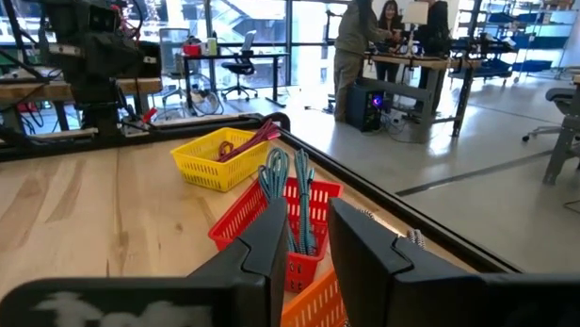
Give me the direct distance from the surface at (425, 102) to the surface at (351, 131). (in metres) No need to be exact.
0.8 m
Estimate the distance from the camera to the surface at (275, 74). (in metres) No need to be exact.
4.4 m
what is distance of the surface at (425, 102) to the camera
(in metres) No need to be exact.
3.1 m
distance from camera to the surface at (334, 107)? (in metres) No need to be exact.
3.8 m
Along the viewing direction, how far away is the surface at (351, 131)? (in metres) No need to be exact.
3.6 m
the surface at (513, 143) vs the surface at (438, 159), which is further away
the surface at (513, 143)
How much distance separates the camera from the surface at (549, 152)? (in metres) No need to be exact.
3.0 m
